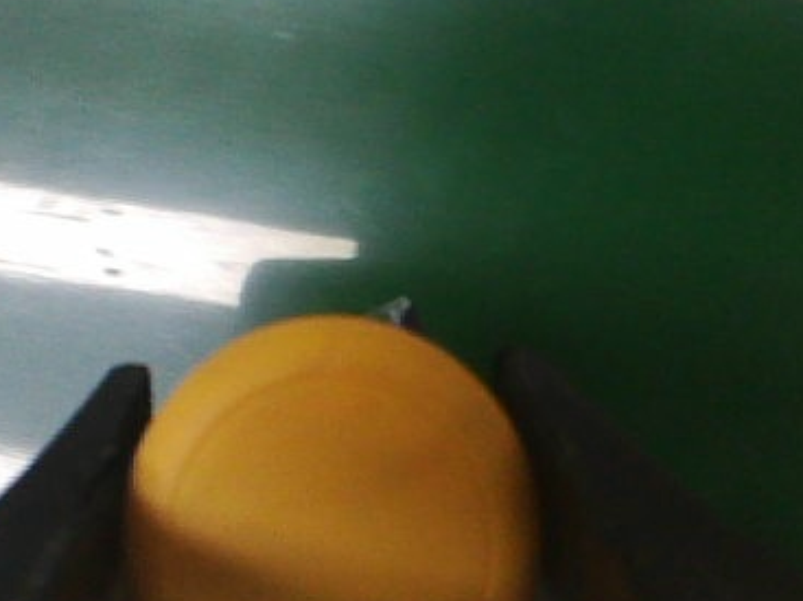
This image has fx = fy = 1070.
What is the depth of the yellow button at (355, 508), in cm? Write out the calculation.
Physical size ≈ 3.4 cm
Edges: (130, 508), (532, 508)
Size in the image = 532 − 130 = 402 px
Distance from the camera = focal length × physical size / size in the image = 1070 × 3.4 / 402 = 9.0 cm
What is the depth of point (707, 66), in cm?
24.5
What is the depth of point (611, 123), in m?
0.244
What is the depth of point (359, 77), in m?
0.247
